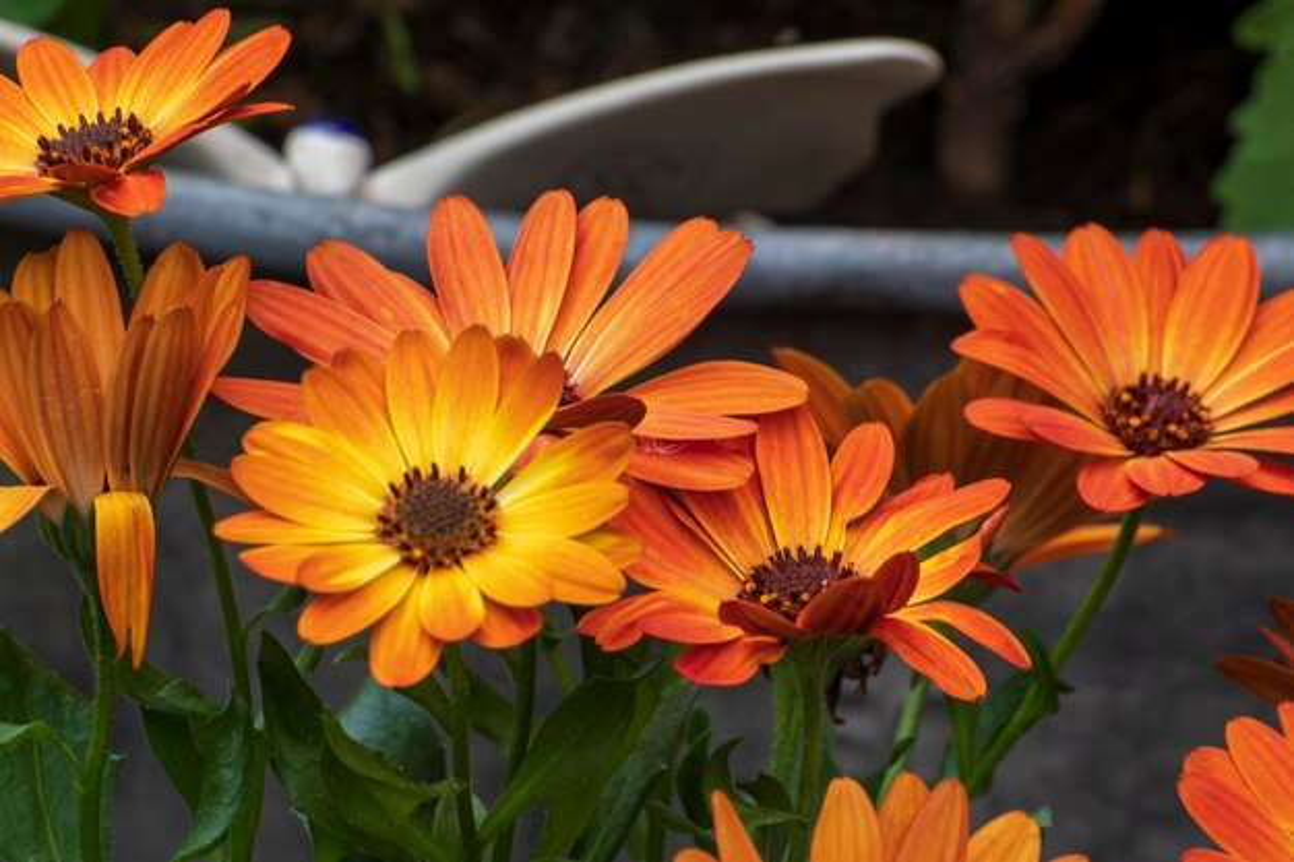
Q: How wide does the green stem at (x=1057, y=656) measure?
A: 0.3 cm
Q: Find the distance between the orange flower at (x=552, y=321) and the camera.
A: 45.3 cm
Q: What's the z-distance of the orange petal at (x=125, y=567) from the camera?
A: 40.7 cm
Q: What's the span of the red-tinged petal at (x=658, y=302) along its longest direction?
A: 2.9 cm
